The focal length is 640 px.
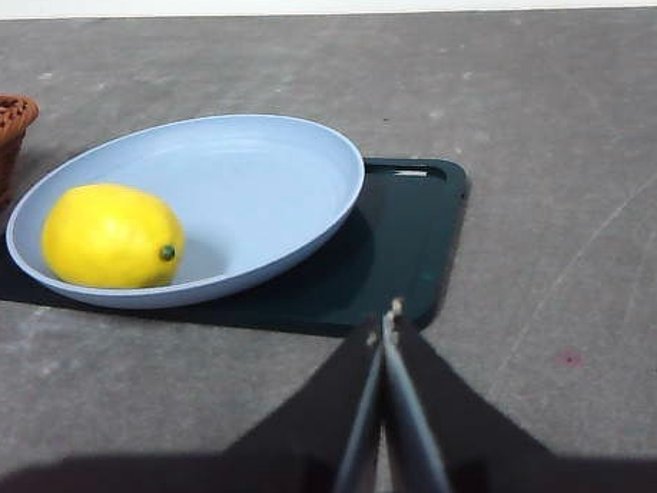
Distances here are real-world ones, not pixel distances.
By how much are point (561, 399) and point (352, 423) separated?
0.204 m

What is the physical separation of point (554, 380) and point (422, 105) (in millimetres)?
301

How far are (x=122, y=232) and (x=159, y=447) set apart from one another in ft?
0.329

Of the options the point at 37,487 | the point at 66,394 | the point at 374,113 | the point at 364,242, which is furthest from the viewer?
the point at 374,113

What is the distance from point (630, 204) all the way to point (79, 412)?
30.9cm

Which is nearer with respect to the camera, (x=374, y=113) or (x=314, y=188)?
(x=314, y=188)

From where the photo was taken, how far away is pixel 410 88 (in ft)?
1.803

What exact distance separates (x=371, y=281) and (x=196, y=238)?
11.2 cm

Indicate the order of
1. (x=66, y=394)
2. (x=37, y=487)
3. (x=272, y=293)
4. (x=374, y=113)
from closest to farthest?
(x=37, y=487) < (x=66, y=394) < (x=272, y=293) < (x=374, y=113)

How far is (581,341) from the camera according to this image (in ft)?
0.947

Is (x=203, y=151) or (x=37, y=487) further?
(x=203, y=151)

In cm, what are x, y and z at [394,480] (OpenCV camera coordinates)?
(1.2, 4.1, 11.6)

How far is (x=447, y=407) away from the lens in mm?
91

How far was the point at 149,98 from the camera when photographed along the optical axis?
0.595 m

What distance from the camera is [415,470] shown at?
9.4 centimetres

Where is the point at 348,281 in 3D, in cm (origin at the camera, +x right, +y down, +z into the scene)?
(1.0, 1.8, 33.6)

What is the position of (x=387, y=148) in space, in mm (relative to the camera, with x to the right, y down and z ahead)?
(43, -72, 464)

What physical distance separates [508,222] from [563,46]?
0.306 meters

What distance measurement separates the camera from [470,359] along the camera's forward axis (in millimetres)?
290

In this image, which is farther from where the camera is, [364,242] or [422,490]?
[364,242]

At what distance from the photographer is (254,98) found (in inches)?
22.42

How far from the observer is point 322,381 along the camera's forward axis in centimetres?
10.0

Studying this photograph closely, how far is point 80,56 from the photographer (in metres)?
0.712
